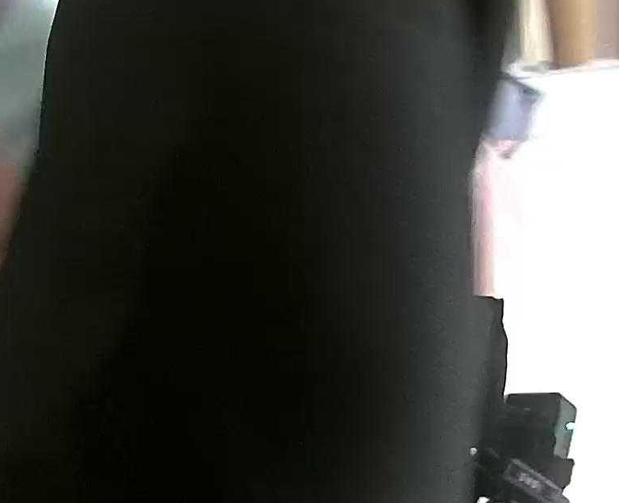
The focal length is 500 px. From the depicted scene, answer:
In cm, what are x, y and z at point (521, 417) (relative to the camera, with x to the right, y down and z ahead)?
(13.9, 10.2, 28.5)

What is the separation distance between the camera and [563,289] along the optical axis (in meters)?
0.991

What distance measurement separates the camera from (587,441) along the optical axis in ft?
2.994

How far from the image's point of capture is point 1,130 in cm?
16.2

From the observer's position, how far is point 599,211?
979mm

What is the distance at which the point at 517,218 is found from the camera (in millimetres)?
850

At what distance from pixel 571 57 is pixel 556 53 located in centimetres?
3.6

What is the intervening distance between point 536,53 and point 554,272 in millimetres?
474

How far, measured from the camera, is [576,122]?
0.914 meters

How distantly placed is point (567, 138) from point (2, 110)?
1.070 metres

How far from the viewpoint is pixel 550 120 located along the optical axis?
3.016ft

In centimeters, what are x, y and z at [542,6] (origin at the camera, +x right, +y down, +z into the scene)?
(47.7, -48.4, 82.3)

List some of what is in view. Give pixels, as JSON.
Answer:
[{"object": "black garment", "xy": [240, 240]}]

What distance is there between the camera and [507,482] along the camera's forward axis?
0.755 ft

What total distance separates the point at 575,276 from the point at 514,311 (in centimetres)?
33.8
